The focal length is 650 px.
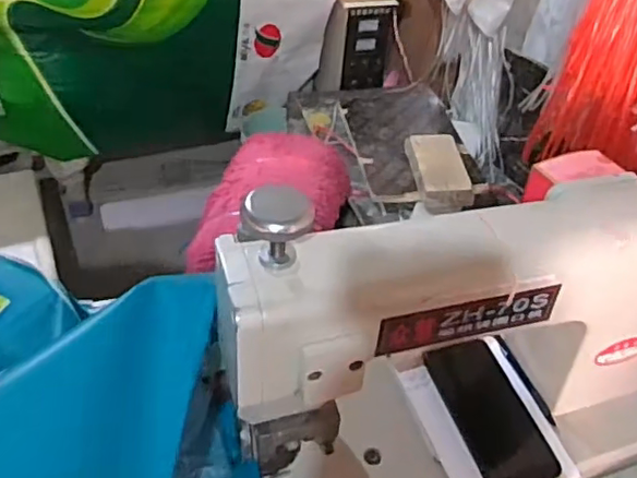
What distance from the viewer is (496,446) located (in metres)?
0.763

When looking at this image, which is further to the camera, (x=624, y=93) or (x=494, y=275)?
(x=624, y=93)

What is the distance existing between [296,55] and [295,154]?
1.903ft

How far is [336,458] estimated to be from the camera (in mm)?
638

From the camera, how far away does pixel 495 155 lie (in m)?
1.588

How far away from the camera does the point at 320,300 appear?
473mm

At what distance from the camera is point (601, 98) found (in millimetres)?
1065

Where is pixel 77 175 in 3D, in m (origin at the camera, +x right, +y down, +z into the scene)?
(-0.688, -0.192, 1.930)

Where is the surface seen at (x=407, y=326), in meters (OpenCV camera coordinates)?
(0.071, 0.067, 0.510)

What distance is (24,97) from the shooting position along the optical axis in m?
1.697

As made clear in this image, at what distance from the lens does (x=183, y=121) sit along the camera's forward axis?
1.894 metres

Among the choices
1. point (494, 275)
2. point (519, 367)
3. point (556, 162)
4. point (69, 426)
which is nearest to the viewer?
point (69, 426)

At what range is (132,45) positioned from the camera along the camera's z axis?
1.629 metres

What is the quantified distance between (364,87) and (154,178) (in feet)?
2.715

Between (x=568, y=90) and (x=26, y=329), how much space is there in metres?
0.919

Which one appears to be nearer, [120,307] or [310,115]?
[120,307]

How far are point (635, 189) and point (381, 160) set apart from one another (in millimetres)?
984

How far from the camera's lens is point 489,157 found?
5.259 feet

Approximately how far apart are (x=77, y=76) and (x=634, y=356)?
4.871ft

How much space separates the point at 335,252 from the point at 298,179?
0.779 meters

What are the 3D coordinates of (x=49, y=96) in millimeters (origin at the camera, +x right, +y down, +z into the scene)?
(-681, -370, 1697)

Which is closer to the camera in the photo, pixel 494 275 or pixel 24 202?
pixel 494 275

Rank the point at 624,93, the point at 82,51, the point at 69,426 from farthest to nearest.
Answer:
the point at 82,51 → the point at 624,93 → the point at 69,426
